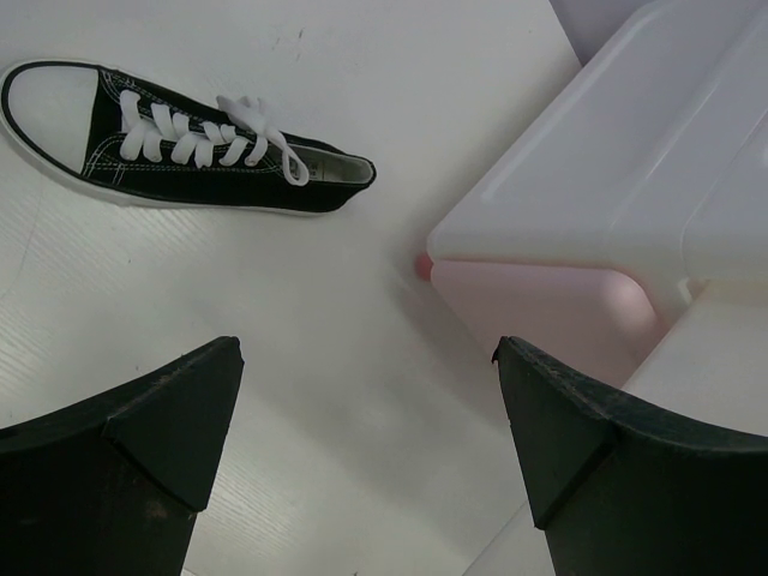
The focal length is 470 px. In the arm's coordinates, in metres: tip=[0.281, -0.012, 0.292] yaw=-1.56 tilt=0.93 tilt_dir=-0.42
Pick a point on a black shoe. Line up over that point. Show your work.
Black shoe: pixel (193, 151)
Going straight down, the gripper lands at: (216, 294)
Gap right in the image ≈ -0.023 m
Gap up in the image ≈ 0.103 m
Image right, in the arm's axes = (cos(yaw), sin(yaw)) = (cos(-1.56), sin(-1.56)) = (0.011, -1.000)
Image up, in the arm's axes = (-sin(yaw), cos(yaw)) = (1.000, 0.011)
Move = gap right · image right + gap up · image up = -0.023 · (0.011, -1.000) + 0.103 · (1.000, 0.011) = (0.103, 0.024) m
Target = tip + move = (0.281, -0.012) + (0.103, 0.024) = (0.384, 0.012) m
Length of the move = √(0.103² + 0.024²) = 0.106 m
Lined up already (within 0.02 m)? 0.106 ≥ 0.02, so no
